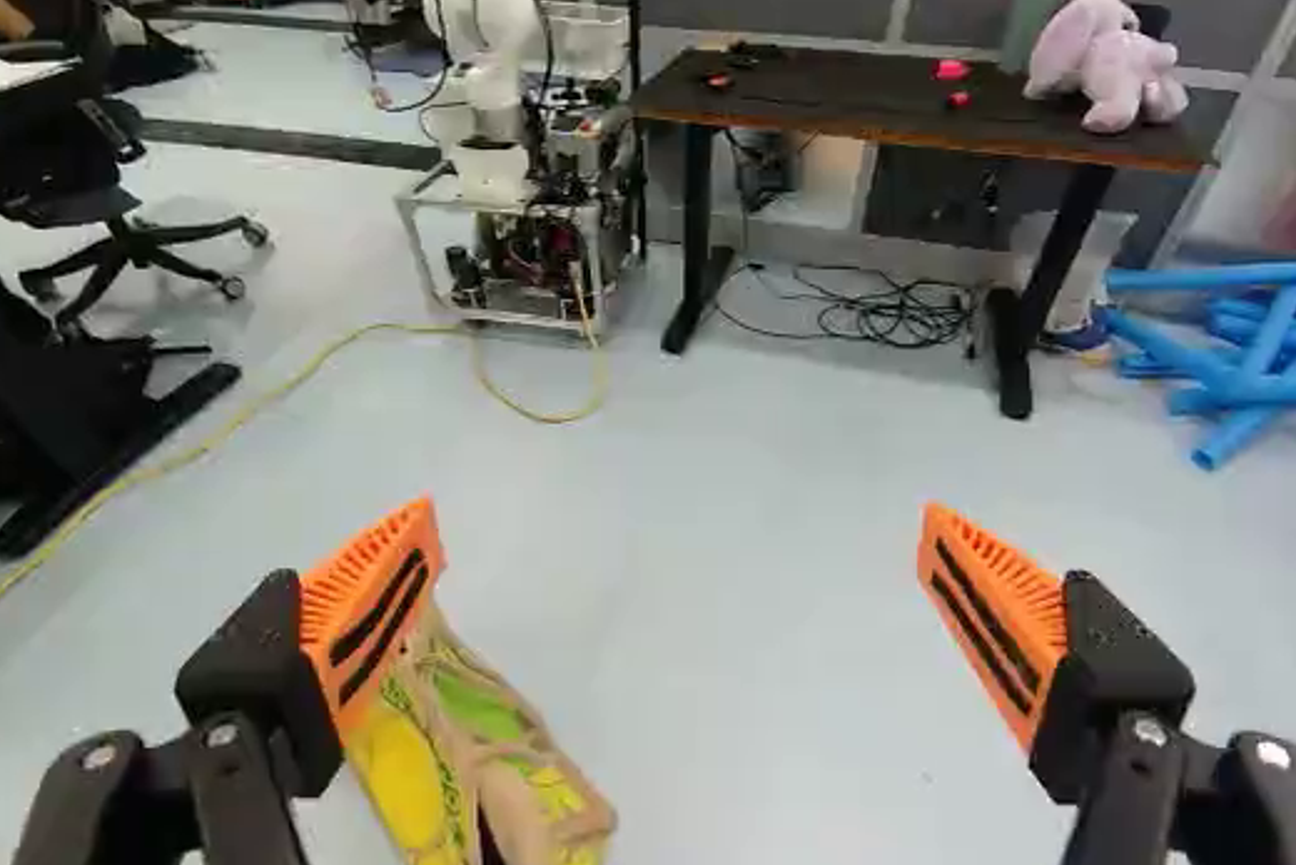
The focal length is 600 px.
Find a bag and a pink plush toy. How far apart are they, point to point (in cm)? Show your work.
Bag: at (499, 828), depth ≈ 58.1 cm
Pink plush toy: at (1092, 51), depth ≈ 106.9 cm
Offset in the image plane ≈ 140.5 cm
Depth offset = 106.9 − 58.1 = 48.8 cm
Distance = √(offset in the image plane² + depth offset²) = √(140.5² + 48.8²) = 148.7 cm
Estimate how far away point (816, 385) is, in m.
1.511
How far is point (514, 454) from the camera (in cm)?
133.6
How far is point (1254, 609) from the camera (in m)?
1.062
